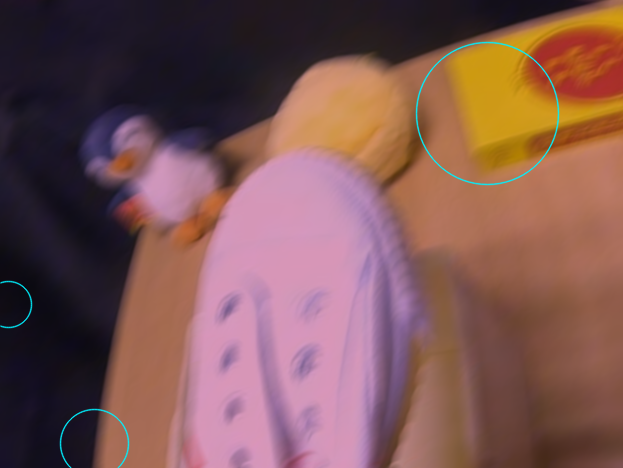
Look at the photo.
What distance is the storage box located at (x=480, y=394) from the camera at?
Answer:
208 millimeters
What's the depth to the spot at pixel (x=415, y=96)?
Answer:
619 millimeters
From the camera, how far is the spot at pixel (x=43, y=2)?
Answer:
702 millimeters
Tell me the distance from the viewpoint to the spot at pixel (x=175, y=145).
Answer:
640 millimeters
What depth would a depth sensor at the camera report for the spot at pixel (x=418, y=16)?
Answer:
657 millimeters
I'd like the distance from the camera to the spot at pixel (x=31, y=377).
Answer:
862 millimeters
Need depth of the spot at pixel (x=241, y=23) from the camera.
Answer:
725 millimeters
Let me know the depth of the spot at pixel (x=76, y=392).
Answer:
930 millimeters
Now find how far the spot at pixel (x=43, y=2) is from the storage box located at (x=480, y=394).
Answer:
930 millimeters
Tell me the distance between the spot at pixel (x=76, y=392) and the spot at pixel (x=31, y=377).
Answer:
112 millimeters
